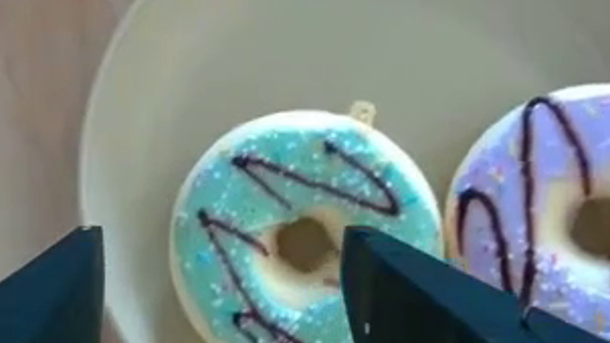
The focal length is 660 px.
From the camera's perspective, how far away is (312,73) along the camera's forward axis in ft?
0.772

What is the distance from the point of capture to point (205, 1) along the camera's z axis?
227mm

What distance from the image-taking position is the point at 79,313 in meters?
0.082

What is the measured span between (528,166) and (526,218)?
0.015 meters

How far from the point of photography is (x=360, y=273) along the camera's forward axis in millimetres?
103

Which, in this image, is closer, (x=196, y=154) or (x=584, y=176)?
(x=584, y=176)

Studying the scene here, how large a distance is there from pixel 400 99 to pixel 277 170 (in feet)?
0.189

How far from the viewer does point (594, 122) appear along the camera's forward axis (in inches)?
7.91

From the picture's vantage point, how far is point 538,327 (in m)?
0.077

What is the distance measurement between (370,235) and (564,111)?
11.9cm

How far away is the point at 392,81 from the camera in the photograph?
236 mm

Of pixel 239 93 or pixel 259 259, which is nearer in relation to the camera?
pixel 259 259

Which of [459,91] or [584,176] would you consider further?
[459,91]

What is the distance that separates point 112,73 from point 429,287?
6.17 inches

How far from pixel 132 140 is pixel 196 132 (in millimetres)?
23

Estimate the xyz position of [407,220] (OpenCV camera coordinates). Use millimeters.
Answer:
(29, 14, 201)

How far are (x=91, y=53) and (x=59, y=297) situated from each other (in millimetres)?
179

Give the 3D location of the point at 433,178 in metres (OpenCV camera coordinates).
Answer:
(0.041, 0.002, 0.230)

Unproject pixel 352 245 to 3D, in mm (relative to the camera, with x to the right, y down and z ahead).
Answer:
(7, 12, 108)

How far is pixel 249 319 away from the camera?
7.68 inches

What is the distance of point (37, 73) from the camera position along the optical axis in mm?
234
